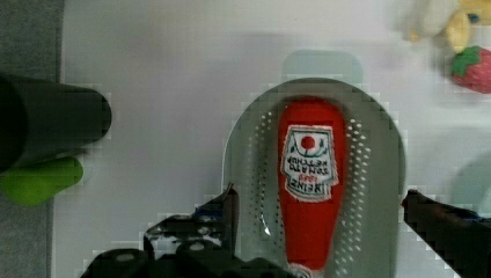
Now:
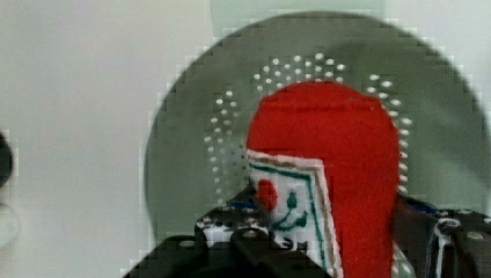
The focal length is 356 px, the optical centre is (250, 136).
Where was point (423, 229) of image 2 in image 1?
on the gripper
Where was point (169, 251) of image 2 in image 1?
on the gripper
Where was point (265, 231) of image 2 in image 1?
on the gripper
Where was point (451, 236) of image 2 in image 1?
on the gripper
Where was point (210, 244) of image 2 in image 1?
on the gripper
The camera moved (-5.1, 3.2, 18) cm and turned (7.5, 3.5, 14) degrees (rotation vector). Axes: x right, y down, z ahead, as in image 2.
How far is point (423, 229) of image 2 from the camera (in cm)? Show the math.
Match in image 1: it moves with the camera, so can't triangulate
Depth ≈ 12.7 cm
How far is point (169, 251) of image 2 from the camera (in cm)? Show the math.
Match in image 1: it moves with the camera, so can't triangulate
Depth ≈ 10.0 cm
